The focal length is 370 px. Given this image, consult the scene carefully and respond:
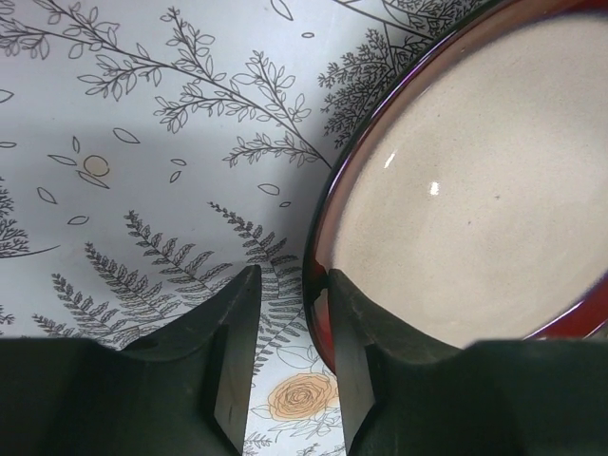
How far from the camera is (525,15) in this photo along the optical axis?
11.9 cm

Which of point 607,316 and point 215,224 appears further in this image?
point 607,316

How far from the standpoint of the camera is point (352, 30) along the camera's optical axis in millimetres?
120

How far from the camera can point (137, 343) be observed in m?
0.07

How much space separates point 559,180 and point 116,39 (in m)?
0.18

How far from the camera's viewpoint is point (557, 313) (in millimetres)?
213

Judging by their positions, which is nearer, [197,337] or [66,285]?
[197,337]

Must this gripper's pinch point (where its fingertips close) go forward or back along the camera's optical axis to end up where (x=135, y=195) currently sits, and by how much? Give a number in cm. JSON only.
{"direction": "back", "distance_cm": 2.1}

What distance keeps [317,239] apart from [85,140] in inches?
3.34

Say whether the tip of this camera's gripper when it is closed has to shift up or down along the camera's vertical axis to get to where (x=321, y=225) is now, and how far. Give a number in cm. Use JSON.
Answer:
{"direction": "up", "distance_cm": 2.0}

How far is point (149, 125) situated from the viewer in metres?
0.12

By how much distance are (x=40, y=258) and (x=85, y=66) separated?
2.74 inches

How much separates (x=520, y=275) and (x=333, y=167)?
12.4cm

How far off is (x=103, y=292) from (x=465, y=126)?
152 mm

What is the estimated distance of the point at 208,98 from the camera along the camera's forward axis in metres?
0.12

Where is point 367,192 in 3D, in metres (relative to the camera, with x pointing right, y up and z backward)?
(0.027, 0.015, -0.142)

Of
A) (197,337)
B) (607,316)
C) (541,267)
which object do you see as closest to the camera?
(197,337)

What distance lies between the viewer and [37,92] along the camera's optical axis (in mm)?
107

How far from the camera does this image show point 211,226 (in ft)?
0.47

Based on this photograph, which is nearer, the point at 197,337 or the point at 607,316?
the point at 197,337

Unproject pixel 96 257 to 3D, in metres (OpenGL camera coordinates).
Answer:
(-0.074, -0.010, -0.136)

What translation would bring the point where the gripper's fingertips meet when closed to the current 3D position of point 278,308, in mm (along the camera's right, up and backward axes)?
(-7, -17, -22)

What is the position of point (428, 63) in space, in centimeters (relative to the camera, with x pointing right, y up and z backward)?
(4.2, 5.4, -11.8)

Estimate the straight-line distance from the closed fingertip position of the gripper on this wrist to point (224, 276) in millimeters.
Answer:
29

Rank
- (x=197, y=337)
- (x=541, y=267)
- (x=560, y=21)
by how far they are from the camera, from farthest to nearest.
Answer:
(x=541, y=267), (x=560, y=21), (x=197, y=337)

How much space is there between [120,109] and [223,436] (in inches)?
3.82

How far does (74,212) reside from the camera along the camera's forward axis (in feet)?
0.41
